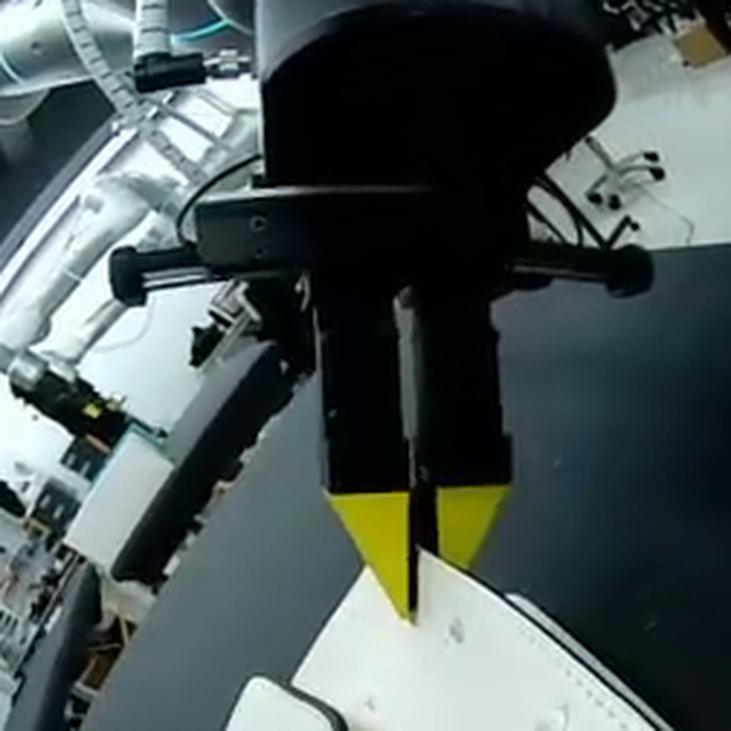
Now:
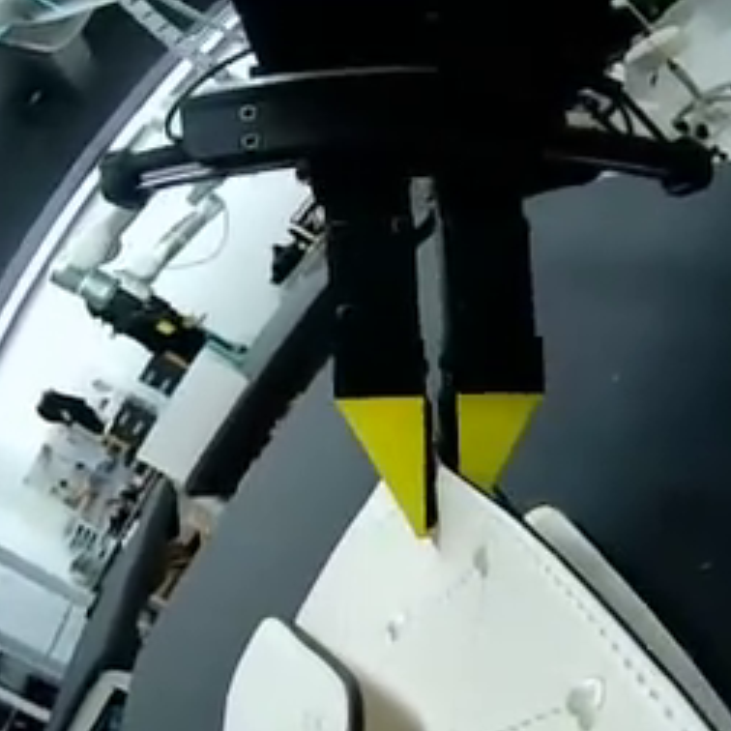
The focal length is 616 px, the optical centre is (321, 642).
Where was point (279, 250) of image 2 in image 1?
[199, 332]
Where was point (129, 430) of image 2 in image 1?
[50, 514]
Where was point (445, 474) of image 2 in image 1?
[426, 558]
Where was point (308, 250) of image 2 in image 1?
[227, 333]
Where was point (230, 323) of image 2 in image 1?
[151, 406]
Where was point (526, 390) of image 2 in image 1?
[496, 482]
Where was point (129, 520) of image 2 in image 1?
[50, 606]
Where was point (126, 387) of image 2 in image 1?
[47, 470]
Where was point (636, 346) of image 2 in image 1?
[576, 434]
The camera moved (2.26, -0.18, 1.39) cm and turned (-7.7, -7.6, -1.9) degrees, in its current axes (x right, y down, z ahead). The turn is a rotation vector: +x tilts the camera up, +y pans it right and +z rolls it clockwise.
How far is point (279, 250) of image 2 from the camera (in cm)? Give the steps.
Match in image 1: (199, 332)
Lens distortion: too large to triangulate
Depth ≈ 436.0 cm
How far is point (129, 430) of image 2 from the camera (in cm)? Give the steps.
Match in image 1: (50, 514)
Lens distortion: too large to triangulate
Depth ≈ 503.5 cm
